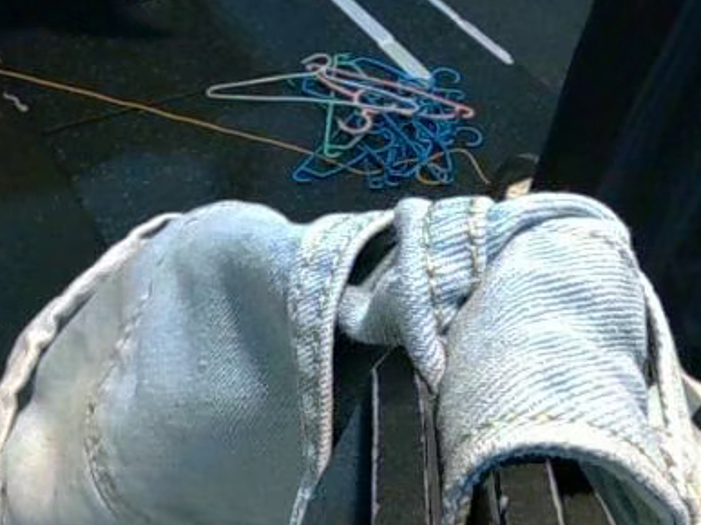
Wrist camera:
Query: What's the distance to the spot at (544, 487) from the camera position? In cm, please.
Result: 7.0 cm
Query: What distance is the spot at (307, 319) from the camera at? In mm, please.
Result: 121 mm
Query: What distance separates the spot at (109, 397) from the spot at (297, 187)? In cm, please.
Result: 102.5 cm
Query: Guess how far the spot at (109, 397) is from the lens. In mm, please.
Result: 182 mm
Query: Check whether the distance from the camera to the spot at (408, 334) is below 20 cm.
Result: yes
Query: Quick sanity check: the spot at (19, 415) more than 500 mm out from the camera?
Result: no
